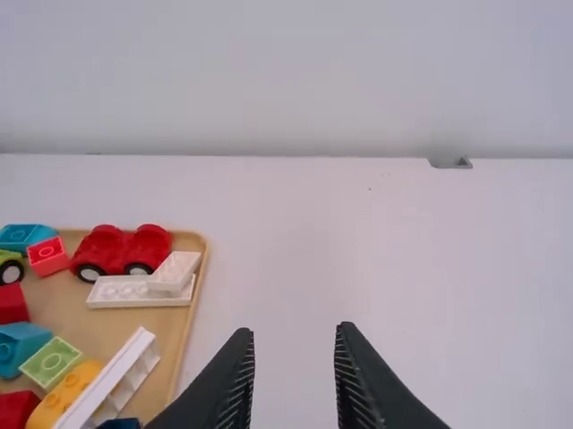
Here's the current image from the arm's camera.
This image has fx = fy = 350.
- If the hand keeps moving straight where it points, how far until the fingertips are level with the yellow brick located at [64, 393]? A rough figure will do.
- The gripper's remaining advance to be level with the yellow brick located at [64, 393] is 10cm.
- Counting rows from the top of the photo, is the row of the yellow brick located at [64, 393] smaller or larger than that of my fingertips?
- The row number is larger for the yellow brick located at [64, 393].
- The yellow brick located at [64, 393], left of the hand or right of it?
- The lateral correction needed for the yellow brick located at [64, 393] is to the left.
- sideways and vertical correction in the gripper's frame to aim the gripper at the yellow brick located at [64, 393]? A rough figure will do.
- The sideways and vertical offset from the gripper's axis to the yellow brick located at [64, 393] is 17cm left and 16cm down.
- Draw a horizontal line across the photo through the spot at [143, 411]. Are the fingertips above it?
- Yes.
